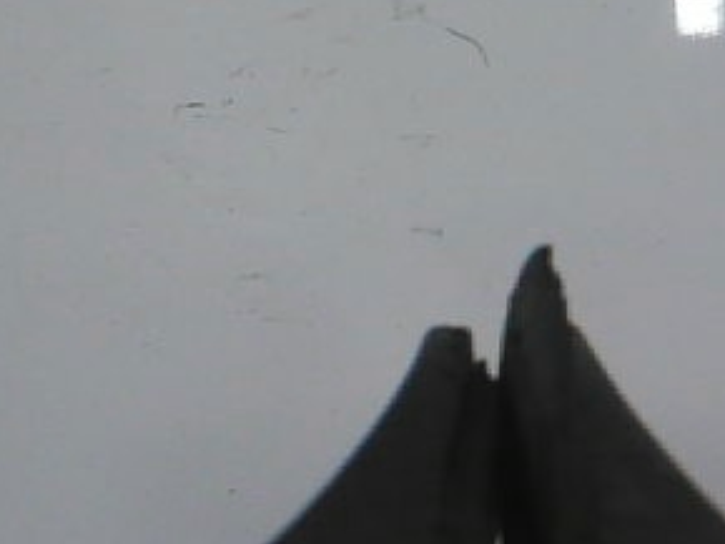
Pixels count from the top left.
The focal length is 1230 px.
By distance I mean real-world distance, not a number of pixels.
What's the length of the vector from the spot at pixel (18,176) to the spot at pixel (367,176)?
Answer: 9 cm
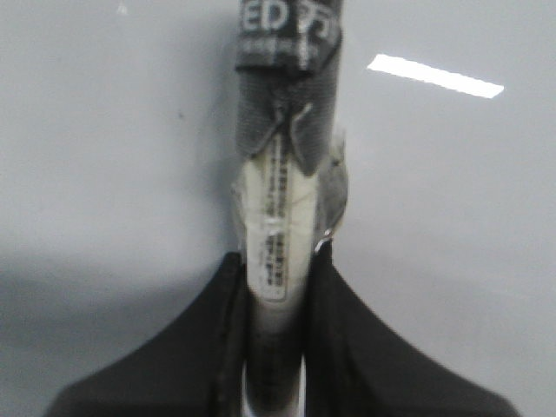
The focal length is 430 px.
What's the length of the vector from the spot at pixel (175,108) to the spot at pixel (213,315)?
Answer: 6 cm
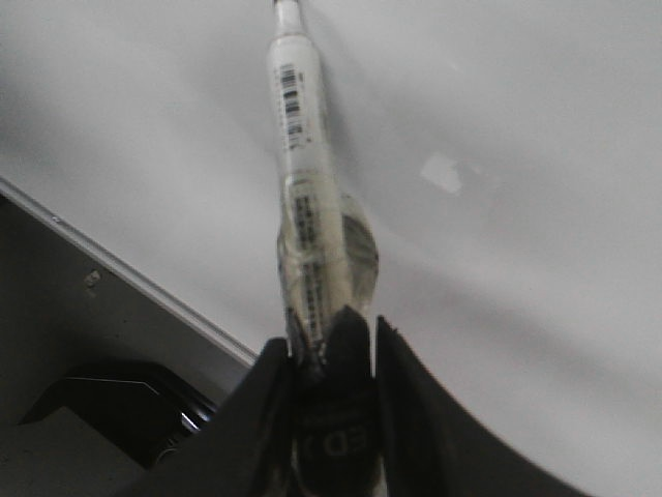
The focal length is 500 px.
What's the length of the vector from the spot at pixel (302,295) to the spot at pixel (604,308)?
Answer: 10 cm
